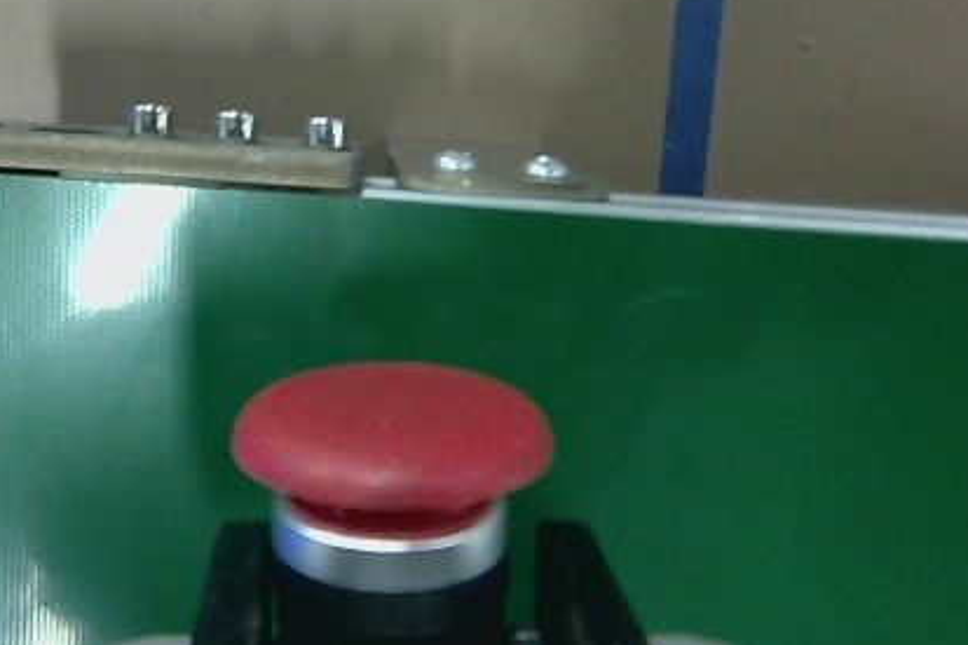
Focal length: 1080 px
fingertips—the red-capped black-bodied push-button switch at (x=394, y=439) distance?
about 0.033 meters
